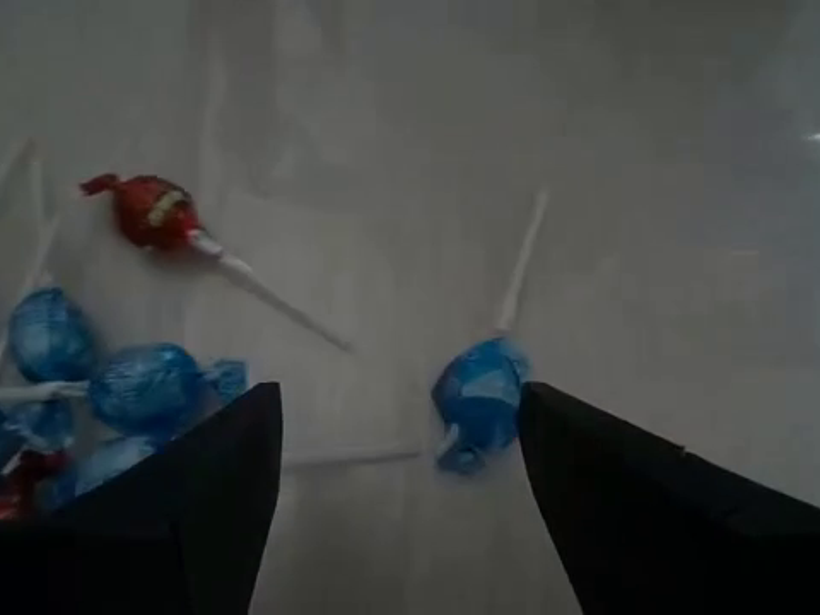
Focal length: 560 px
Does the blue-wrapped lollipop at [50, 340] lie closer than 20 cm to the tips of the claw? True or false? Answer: True.
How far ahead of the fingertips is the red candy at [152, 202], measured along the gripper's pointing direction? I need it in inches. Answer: 2.3
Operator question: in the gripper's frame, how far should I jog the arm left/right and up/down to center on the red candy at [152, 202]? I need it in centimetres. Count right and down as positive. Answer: [-6.6, -3.0]
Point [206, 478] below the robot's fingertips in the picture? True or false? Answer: True.
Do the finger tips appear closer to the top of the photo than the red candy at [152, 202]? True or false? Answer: False.
